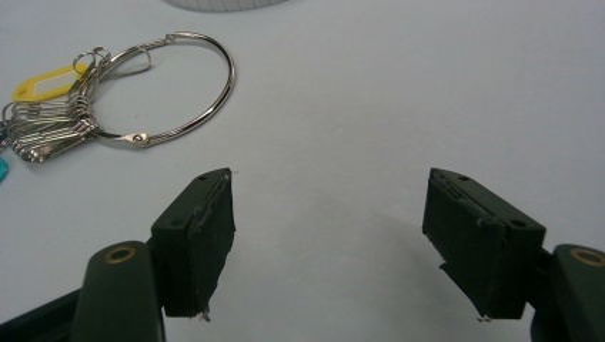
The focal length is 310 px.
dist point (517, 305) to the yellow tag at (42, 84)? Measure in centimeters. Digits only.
25.5

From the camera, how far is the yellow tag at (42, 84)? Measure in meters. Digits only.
0.190

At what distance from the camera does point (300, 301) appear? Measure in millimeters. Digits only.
112

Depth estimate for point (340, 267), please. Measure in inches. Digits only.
4.6

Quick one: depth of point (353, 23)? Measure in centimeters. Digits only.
19.0

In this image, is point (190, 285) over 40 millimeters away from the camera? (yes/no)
yes

